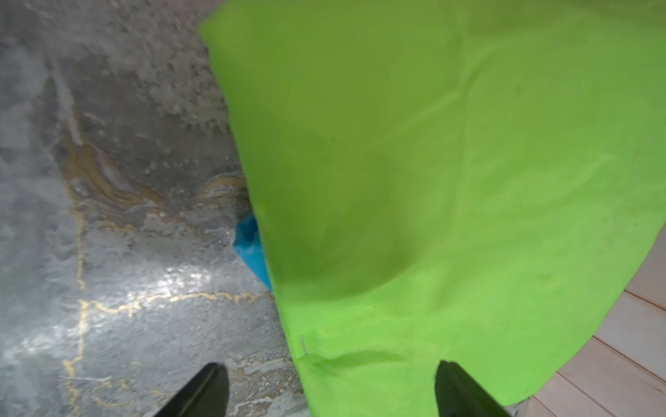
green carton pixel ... no green carton in this image
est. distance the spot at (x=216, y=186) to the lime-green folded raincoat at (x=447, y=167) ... 3 inches
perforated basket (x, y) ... not in frame
